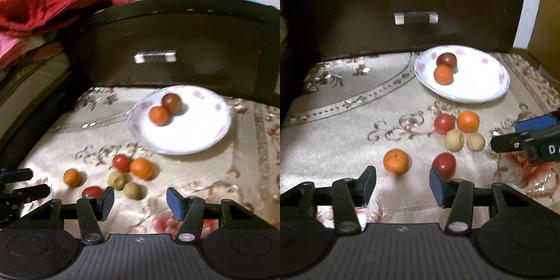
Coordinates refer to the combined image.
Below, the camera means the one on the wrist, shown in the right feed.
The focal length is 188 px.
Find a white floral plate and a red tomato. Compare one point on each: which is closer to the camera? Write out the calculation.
White floral plate: pixel (476, 89), depth ~ 31.9 cm
Red tomato: pixel (443, 123), depth ~ 25.4 cm
Depths: 25.4 < 31.9
Answer: red tomato
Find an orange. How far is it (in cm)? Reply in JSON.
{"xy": [443, 75], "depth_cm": 31.3}
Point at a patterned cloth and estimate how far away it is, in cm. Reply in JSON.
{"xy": [340, 134], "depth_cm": 26.8}
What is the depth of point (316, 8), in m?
0.301
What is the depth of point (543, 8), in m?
0.598
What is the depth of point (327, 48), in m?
0.376
